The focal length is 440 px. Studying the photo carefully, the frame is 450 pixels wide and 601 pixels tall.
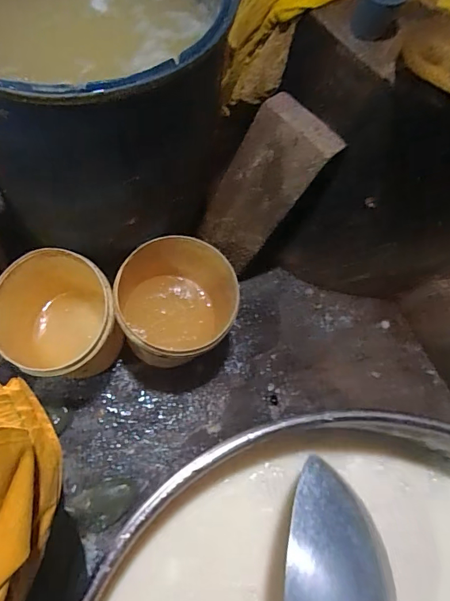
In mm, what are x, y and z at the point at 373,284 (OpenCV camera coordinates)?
(439, -54, 1470)

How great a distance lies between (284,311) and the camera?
5.103 feet

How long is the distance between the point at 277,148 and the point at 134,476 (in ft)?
3.26

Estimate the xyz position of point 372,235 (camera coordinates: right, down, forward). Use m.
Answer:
(0.369, -0.176, 1.244)

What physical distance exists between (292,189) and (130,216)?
0.40m

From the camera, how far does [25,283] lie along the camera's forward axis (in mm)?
1135

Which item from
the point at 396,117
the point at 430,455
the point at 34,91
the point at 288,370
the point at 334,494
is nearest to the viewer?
the point at 334,494

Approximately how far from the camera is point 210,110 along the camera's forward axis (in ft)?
4.03

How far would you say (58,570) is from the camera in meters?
0.73

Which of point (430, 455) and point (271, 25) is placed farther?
point (271, 25)

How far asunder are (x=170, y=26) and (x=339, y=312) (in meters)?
1.03

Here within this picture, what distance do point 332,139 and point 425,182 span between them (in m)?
0.22

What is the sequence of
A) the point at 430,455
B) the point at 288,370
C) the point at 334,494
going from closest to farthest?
the point at 334,494 < the point at 430,455 < the point at 288,370

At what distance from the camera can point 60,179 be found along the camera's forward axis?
96.3cm

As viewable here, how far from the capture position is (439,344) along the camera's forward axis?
145.5 centimetres

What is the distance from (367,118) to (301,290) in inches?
27.96

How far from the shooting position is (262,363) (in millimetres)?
1484

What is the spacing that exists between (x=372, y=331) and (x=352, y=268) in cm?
26.5

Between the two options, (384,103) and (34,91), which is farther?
(384,103)

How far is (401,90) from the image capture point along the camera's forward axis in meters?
0.88

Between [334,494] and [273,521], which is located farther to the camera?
[273,521]

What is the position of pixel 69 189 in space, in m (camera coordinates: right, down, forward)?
(-0.375, -0.267, 0.982)

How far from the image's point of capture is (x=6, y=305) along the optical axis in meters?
1.09
